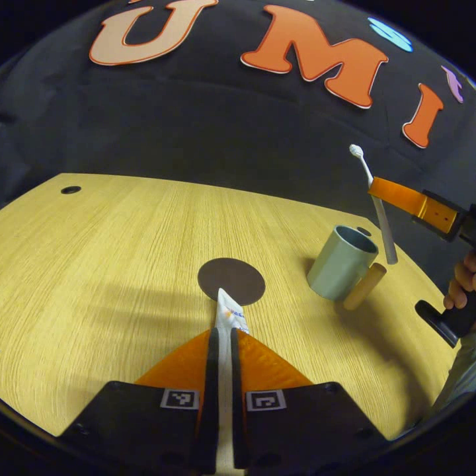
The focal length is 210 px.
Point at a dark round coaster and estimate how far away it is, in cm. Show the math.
Location: (231, 280)
Endpoints: (197, 273), (265, 287)
Span in pixels = √((265 − 197)² + (287 − 273)²) = 69 px
Actual span ≈ 9.8 cm
Distance from the camera = focal length × actual span ÷ span in pixels = 210 × 9.8 ÷ 69 = 29.8 cm
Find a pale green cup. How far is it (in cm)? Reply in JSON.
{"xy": [342, 262], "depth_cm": 25.3}
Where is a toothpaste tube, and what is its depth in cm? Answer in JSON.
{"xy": [229, 316], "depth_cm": 21.1}
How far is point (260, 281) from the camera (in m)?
0.30
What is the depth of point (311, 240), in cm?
44.3
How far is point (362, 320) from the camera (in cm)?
26.2
